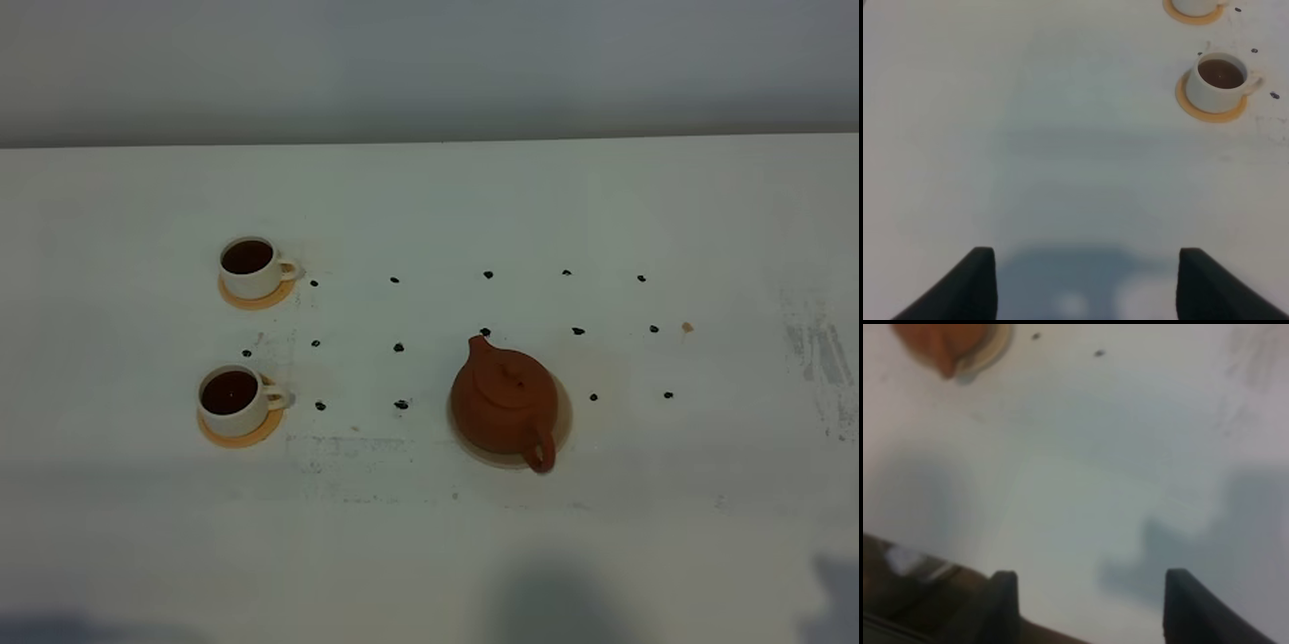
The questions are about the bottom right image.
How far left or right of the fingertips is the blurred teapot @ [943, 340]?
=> I'd say 10.8 cm to the left.
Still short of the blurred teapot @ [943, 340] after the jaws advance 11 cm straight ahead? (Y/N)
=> Y
